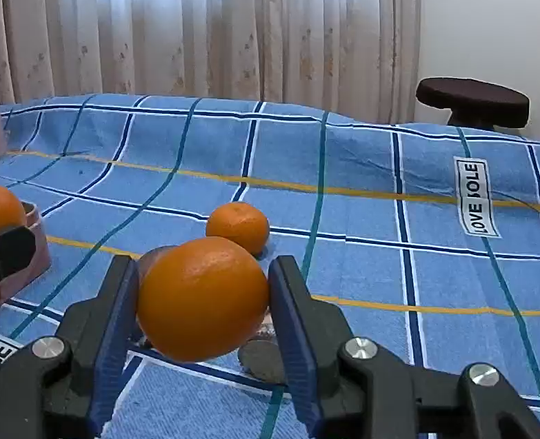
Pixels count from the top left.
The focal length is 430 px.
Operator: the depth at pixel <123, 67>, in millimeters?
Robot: 1186
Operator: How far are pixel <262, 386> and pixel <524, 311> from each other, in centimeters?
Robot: 18.4
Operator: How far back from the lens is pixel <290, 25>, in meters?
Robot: 1.571
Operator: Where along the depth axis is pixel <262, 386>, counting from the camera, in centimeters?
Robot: 21.1
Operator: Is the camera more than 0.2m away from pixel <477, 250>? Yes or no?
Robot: yes
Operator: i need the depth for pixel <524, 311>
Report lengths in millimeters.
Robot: 250
